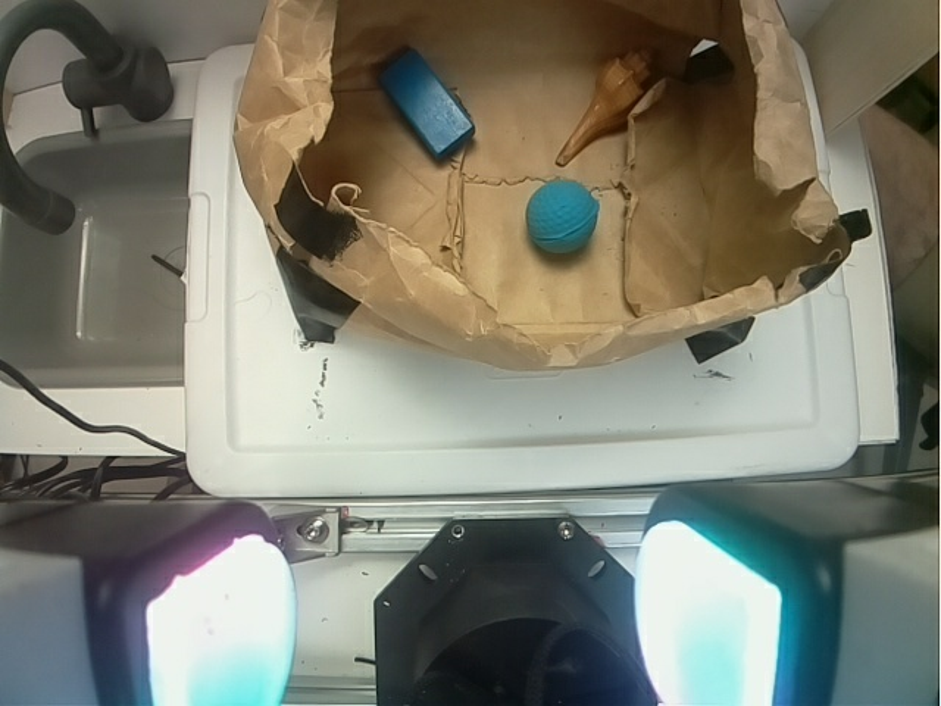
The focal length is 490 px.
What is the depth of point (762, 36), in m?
0.181
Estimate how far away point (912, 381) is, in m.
0.293
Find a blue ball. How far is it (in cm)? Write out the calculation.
Pixel: (563, 209)
Endpoints: (563, 181), (563, 252)
Span in the image = 252 − 181 = 71 px
True span ≈ 4.0 cm
Depth = focal length × true span ÷ span in the image = 490 × 4.0 ÷ 71 = 27.6 cm
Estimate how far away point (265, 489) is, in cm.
29.7
